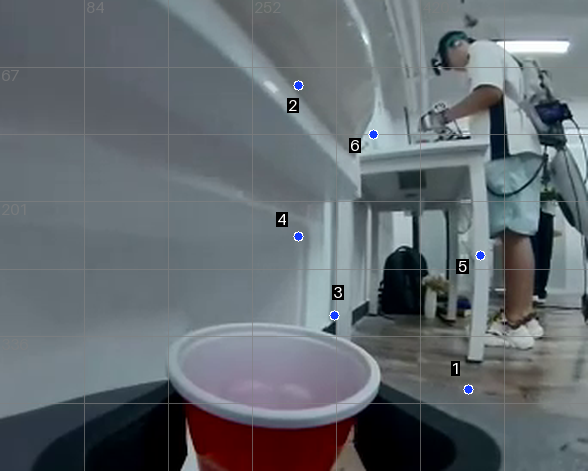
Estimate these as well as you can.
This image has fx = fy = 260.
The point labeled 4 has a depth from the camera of 9.1 in.
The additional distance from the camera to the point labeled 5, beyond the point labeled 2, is 26.9 in.
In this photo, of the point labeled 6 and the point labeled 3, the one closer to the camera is the point labeled 3.
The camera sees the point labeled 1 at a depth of 22.7 in.
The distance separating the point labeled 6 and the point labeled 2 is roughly 99.1 in.
